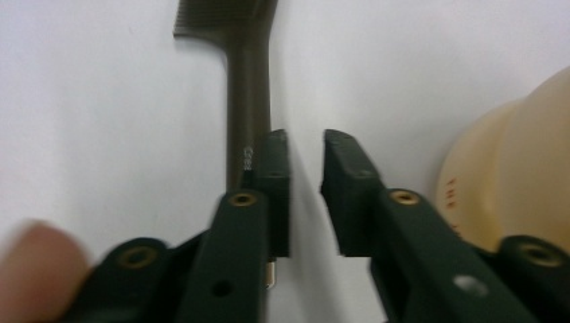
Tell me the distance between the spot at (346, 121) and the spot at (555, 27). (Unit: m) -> 0.144 meters.
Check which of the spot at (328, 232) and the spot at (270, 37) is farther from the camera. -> The spot at (270, 37).
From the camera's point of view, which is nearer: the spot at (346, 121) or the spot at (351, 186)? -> The spot at (351, 186).
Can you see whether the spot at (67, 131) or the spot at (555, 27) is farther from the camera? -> The spot at (555, 27).
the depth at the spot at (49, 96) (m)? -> 0.141 meters.
